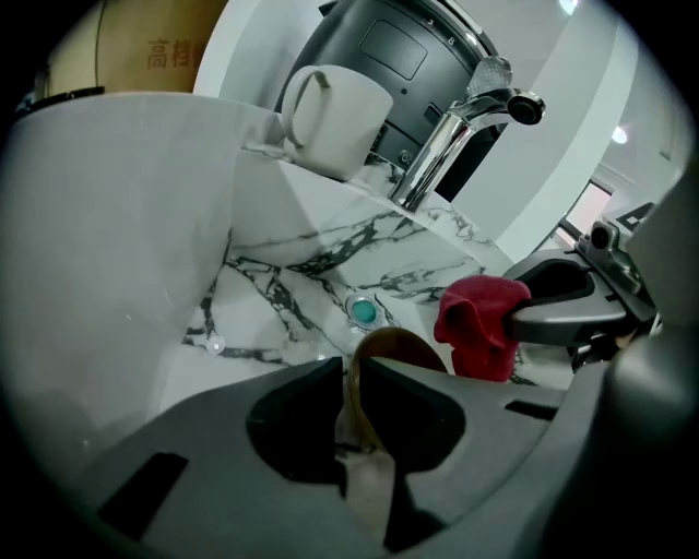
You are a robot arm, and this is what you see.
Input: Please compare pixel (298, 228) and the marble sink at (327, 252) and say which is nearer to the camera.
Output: Pixel (298, 228) is the nearer one.
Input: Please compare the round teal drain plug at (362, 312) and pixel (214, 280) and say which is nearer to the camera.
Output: Pixel (214, 280) is the nearer one.
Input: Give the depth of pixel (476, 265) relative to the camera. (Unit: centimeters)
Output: The camera is 24.4cm from pixel (476, 265).
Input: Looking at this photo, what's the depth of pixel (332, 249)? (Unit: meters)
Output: Around 0.204m.
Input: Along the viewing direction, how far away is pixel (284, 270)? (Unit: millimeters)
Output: That's 218mm.
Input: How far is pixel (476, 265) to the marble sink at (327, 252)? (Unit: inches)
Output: It comes to 9.8in.
